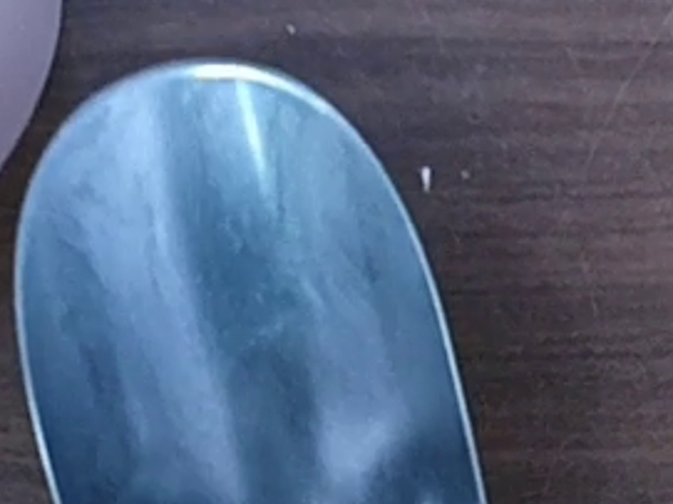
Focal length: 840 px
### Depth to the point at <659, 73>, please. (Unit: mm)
197 mm

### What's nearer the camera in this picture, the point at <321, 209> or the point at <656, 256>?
The point at <321, 209>

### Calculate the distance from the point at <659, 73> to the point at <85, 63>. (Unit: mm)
141 mm

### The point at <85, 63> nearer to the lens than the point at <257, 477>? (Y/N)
N

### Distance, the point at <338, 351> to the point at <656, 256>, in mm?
97 mm

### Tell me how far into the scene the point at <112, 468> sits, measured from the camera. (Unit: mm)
108 mm

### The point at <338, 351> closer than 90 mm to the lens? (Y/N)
N

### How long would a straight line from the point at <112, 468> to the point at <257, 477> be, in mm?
20 mm

